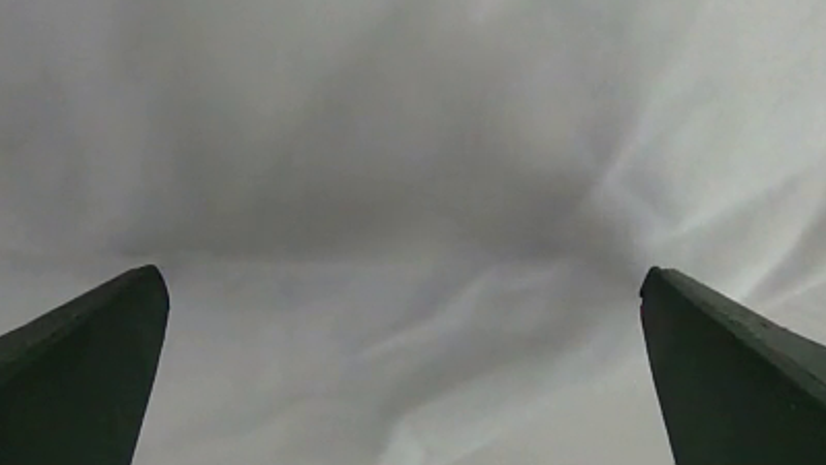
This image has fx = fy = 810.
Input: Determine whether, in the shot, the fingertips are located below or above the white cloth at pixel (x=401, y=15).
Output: below
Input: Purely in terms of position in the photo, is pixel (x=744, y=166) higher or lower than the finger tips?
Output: higher
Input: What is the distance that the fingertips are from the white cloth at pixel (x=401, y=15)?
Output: 5.1 centimeters
